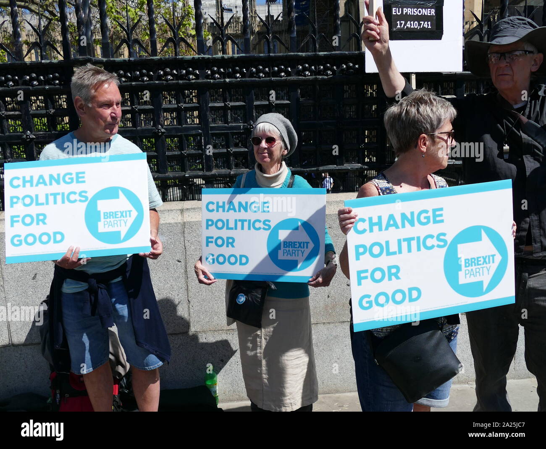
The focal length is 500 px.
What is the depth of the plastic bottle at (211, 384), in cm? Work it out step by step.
Endpoints: (213, 367), (215, 403)
Physical size ~ 30.0 cm
Size in the image = sqrt((215 - 213)**2 + (403 - 367)**2) = 36 px
Depth = focal length * physical size / size in the image = 500 * 30.0 / 36 = 416.7 cm
